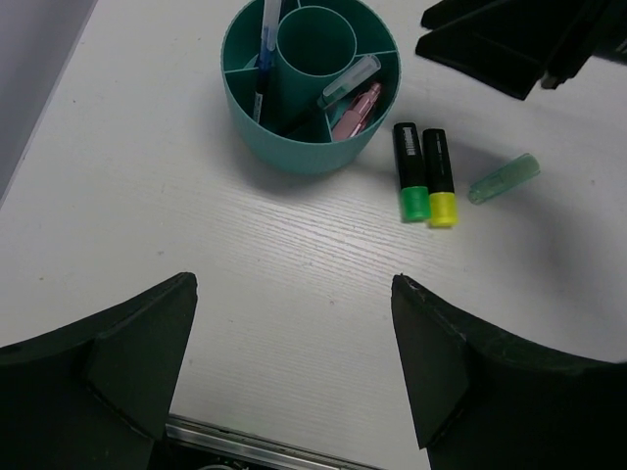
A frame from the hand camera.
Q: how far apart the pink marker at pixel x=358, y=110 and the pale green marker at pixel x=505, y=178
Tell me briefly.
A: ~0.177 metres
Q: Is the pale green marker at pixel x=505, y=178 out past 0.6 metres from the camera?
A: Nope.
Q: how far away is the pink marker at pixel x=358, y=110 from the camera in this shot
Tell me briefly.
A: It's roughly 0.352 metres from the lens.
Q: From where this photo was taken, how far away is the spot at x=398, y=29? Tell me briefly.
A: The camera is 0.439 metres from the spot at x=398, y=29.
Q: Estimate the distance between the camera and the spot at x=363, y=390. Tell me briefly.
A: Close to 0.359 metres.
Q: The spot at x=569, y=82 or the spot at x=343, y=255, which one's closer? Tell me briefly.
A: The spot at x=343, y=255 is the nearer one.
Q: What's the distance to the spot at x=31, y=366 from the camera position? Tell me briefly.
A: Somewhere near 0.062 metres.
